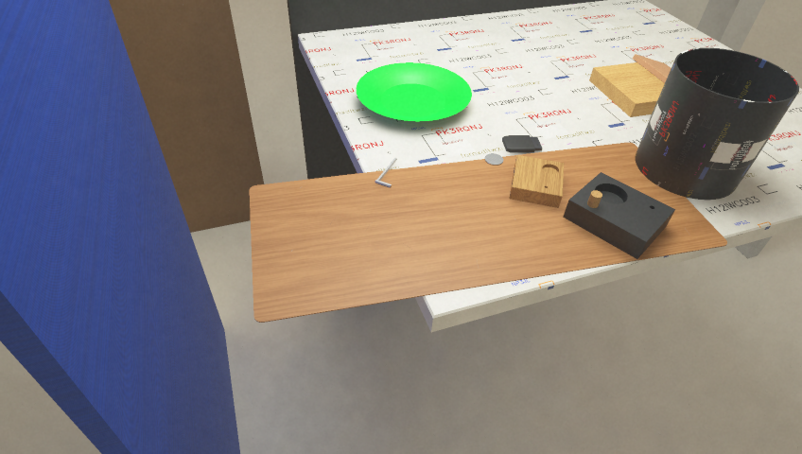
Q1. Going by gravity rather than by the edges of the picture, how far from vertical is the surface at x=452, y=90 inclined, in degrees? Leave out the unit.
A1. 64

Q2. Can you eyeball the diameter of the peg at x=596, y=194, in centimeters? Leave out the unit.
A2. 1.3

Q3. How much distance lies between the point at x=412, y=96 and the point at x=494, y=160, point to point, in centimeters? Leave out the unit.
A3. 19.8

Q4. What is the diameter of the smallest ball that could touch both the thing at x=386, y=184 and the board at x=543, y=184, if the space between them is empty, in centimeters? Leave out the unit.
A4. 15.1

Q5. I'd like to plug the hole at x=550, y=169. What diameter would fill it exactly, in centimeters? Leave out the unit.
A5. 2.1

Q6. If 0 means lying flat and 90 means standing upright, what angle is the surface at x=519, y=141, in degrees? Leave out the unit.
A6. 0

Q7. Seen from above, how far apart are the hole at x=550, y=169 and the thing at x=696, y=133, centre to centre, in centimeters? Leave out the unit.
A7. 20.3

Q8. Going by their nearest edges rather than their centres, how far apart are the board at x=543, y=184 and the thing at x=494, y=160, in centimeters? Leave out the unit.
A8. 1.6

